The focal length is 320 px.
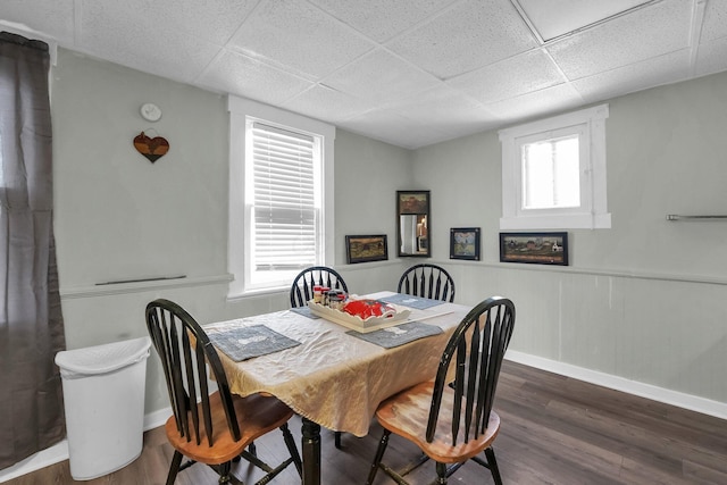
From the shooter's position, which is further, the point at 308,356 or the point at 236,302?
the point at 236,302

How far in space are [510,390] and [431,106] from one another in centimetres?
250

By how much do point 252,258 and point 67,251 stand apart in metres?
1.18

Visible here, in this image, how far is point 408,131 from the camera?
3514mm

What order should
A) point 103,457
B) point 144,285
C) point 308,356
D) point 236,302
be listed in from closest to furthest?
point 308,356 → point 103,457 → point 144,285 → point 236,302

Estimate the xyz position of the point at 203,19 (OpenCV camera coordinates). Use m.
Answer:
(-0.83, -1.16, 1.67)

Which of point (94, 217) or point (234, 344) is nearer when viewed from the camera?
point (234, 344)

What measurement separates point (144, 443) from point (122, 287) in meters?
0.99

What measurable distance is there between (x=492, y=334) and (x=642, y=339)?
215cm

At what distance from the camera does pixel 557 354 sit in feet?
9.86

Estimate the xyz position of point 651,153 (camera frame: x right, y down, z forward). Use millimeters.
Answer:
(2251, -693, 2521)

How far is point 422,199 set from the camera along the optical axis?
13.1 feet

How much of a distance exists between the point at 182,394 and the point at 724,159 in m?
3.58

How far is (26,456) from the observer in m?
1.73

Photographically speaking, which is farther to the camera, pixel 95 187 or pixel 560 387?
pixel 560 387

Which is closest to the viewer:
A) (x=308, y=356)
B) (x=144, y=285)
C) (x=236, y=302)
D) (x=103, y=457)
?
(x=308, y=356)

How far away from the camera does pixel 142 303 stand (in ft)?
7.14

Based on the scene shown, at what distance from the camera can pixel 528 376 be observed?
115 inches

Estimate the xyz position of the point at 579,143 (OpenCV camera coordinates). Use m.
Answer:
(1.93, -0.88, 2.87)

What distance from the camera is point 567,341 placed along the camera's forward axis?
2.95 m

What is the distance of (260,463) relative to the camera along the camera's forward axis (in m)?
1.41

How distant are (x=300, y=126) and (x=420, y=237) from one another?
6.27 ft

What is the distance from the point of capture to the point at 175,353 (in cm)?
127
